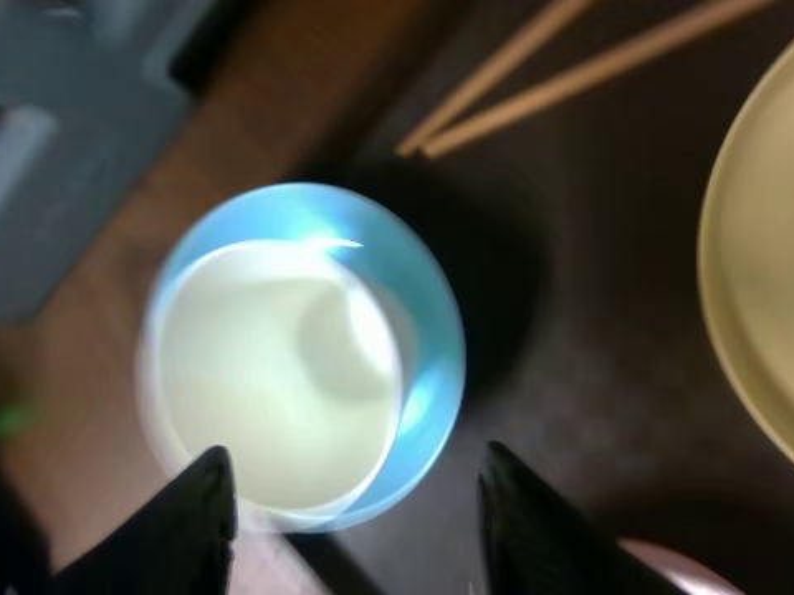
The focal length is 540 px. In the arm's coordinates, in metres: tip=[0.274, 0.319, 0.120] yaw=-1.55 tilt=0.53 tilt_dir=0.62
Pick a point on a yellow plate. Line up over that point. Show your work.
Yellow plate: at (789, 225)
Spot straight below the gripper: (427, 403)
Error right in the image ≈ 0.116 m
Error up in the image ≈ 0.060 m
Image right, in the arm's axes = (cos(yaw), sin(yaw)) = (cos(-1.55), sin(-1.55)) = (0.021, -1.000)
Image up, in the arm's axes = (-sin(yaw), cos(yaw)) = (1.000, 0.021)
Move = error right × image right + error up × image up = 0.116 × (0.021, -1.000) + 0.060 × (1.000, 0.021) = (0.062, -0.115) m
Target = tip + move = (0.274, 0.319) + (0.062, -0.115) = (0.336, 0.204) m
Distance to move = √(0.062² + (-0.115)²) = 0.131 m
Lined up before the move (within 0.02 m)? 0.131 ≥ 0.02, so no
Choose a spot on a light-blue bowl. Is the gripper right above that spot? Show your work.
Light-blue bowl: at (286, 212)
Spot straight below the gripper: (427, 403)
Error right in the image ≈ -0.053 m
Error up in the image ≈ 0.066 m
Image right, in the arm's axes = (cos(yaw), sin(yaw)) = (cos(-1.55), sin(-1.55)) = (0.021, -1.000)
Image up, in the arm's axes = (-sin(yaw), cos(yaw)) = (1.000, 0.021)
Move = error right × image right + error up × image up = -0.053 × (0.021, -1.000) + 0.066 × (1.000, 0.021) = (0.065, 0.054) m
Target = tip + move = (0.274, 0.319) + (0.065, 0.054) = (0.339, 0.373) m
Distance to move = √(0.065² + 0.054²) = 0.085 m
Lined up (within 0.02 m)? 0.085 ≥ 0.02, so no
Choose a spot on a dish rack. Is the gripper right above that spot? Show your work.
Dish rack: at (7, 104)
Spot straight below the gripper: (427, 403)
Error right in the image ≈ -0.152 m
Error up in the image ≈ 0.106 m
Image right, in the arm's axes = (cos(yaw), sin(yaw)) = (cos(-1.55), sin(-1.55)) = (0.021, -1.000)
Image up, in the arm's axes = (-sin(yaw), cos(yaw)) = (1.000, 0.021)
Move = error right × image right + error up × image up = -0.152 × (0.021, -1.000) + 0.106 × (1.000, 0.021) = (0.103, 0.154) m
Target = tip + move = (0.274, 0.319) + (0.103, 0.154) = (0.377, 0.473) m
Distance to move = √(0.103² + 0.154²) = 0.185 m
Lined up (within 0.02 m)? 0.185 ≥ 0.02, so no
